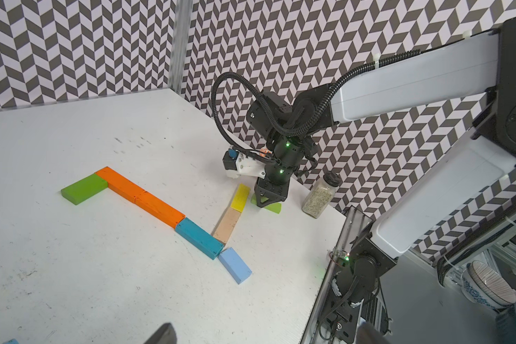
- Is the gap between the fingertips and the green block at pixel (83, 189) smaller than 260 mm? Reply YES or NO.
- NO
